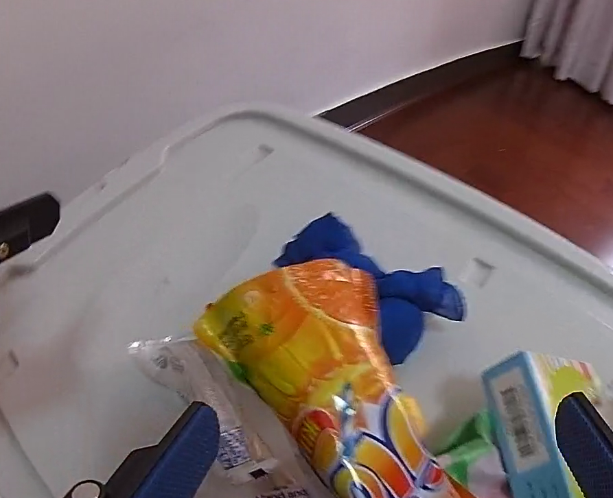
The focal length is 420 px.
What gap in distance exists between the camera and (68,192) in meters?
0.596

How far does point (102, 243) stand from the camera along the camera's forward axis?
319 millimetres

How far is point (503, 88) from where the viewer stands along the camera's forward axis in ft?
4.348

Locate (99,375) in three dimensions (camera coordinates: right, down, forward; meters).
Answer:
(-0.138, 0.077, 0.244)

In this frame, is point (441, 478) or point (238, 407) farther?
point (238, 407)

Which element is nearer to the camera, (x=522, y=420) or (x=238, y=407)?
(x=522, y=420)

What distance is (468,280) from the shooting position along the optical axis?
291 mm

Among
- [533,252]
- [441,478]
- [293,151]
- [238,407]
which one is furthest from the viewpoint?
[293,151]

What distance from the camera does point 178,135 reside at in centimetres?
40.7

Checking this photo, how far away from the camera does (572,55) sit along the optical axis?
1.333 meters

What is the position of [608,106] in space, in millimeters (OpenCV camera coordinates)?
(1193, -629, 1334)

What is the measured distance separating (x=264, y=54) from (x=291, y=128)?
0.408 meters

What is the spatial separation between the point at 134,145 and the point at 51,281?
416 mm

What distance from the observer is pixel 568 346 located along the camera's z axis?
25.0cm

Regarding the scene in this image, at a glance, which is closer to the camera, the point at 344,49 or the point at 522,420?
the point at 522,420

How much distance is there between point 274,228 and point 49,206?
197mm

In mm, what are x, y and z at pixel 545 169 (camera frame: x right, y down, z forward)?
(636, -231, 1001)

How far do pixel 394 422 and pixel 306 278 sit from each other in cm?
5.4

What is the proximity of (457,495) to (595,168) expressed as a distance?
1246 mm

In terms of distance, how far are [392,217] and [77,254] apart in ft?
0.857

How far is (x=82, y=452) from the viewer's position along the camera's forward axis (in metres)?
0.209

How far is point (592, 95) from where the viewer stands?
1.389 meters

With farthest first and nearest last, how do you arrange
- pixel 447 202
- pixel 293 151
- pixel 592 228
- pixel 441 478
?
pixel 592 228 → pixel 293 151 → pixel 447 202 → pixel 441 478
